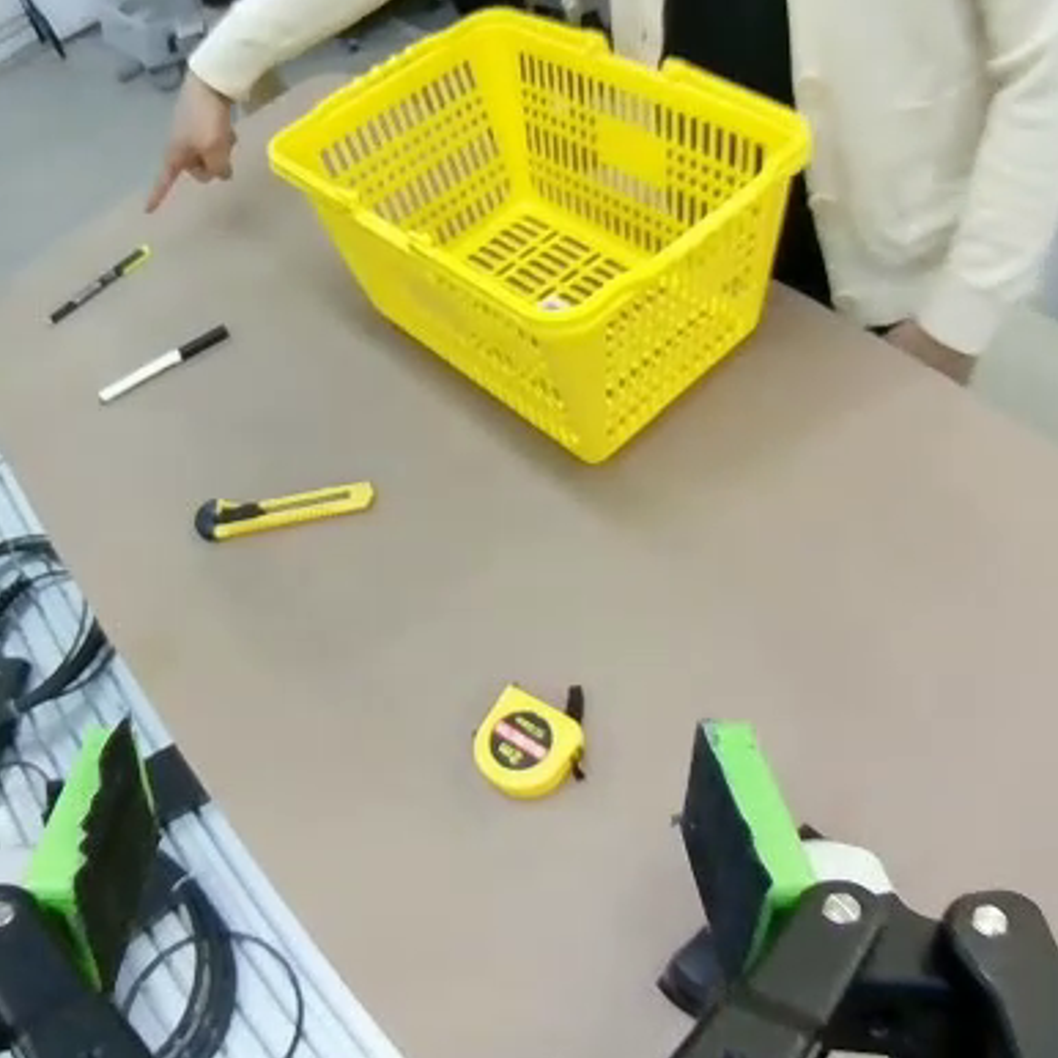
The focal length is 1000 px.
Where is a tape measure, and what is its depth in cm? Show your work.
Location: (530, 741)
Endpoints: (475, 742), (582, 742)
Apparent size = 582 - 475 = 107 px
Actual size ≈ 6.5 cm
Distance from the camera = focal length · actual size / apparent size = 1000 · 6.5 / 107 = 60.7 cm
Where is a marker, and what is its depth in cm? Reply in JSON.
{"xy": [206, 341], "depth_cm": 91.8}
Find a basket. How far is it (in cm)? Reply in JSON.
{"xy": [555, 206], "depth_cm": 89.7}
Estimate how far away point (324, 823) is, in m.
0.595
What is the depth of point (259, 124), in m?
1.177
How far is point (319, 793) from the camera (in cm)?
61.1
